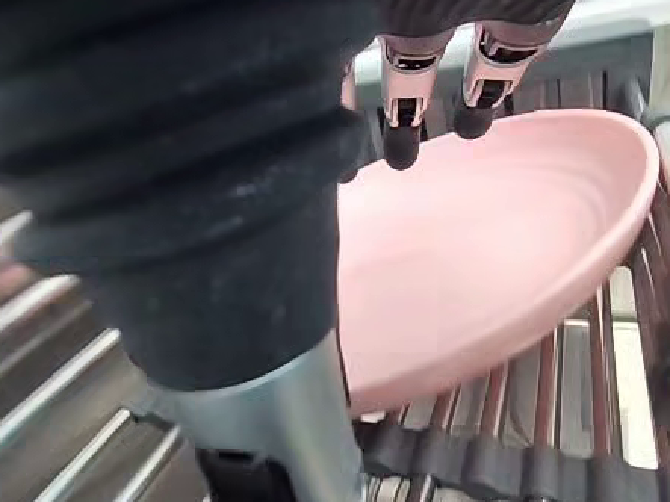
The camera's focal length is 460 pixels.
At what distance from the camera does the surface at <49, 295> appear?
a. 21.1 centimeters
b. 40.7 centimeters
a

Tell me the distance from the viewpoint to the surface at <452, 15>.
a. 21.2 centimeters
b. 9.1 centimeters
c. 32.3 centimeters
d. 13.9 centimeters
b

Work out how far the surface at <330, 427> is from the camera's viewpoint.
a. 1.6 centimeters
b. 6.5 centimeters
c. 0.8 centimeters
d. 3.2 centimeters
b

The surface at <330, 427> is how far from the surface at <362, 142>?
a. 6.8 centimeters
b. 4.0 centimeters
b

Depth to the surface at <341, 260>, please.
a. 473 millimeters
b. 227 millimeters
b

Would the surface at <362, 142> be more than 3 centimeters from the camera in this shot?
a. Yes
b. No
a

